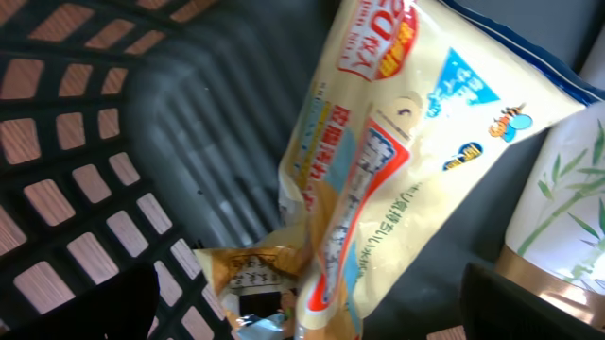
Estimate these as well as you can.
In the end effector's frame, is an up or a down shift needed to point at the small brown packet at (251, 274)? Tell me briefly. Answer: The gripper should go down.
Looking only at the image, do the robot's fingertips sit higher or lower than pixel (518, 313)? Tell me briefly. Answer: The robot's fingertips are higher in the image.
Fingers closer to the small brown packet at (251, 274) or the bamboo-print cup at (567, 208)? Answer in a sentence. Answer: The jaws are nearer to one of the bamboo-print cup at (567, 208) and the small brown packet at (251, 274), namely the small brown packet.
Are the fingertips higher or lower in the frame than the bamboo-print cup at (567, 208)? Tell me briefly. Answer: In the frame, the fingertips appear lower than the bamboo-print cup at (567, 208).
